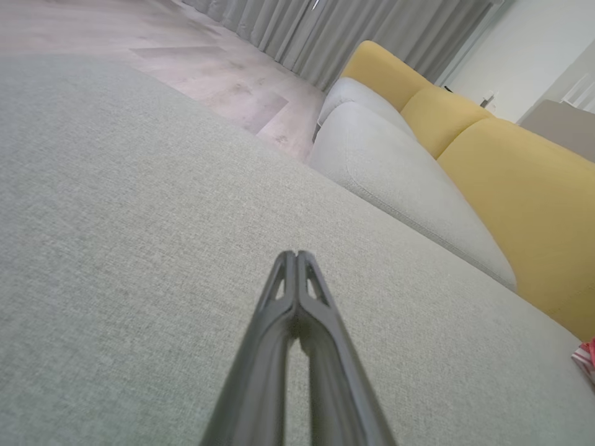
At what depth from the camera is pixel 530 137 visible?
1.141m

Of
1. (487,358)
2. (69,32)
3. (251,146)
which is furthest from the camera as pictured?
(69,32)

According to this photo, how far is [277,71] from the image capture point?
294.7 centimetres

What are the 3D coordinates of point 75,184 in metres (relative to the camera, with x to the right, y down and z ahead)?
(-0.146, -0.025, 0.196)

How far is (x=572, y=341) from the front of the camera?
0.506 metres

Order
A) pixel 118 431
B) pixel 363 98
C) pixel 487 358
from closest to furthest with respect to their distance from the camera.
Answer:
pixel 118 431 → pixel 487 358 → pixel 363 98

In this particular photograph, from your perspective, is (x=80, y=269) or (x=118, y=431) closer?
(x=118, y=431)

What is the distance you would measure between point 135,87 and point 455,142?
5.188 ft

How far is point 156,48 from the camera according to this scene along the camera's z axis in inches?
65.24

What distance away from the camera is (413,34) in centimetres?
316.4

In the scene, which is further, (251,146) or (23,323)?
(251,146)

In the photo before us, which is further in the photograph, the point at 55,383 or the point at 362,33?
the point at 362,33

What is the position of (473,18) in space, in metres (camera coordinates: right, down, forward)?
(1.758, -2.041, 3.028)

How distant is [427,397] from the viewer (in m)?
0.214

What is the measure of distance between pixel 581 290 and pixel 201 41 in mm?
2618

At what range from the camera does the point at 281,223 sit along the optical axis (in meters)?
0.277

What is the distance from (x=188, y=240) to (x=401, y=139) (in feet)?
3.723

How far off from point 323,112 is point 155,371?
6.129 ft

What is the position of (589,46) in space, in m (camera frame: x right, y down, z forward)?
(1.453, -0.885, 1.468)

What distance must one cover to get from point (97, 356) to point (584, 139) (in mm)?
1746

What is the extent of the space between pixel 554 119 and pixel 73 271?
195.7 cm

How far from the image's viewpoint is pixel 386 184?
0.688 m

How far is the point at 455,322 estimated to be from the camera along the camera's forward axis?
0.306m
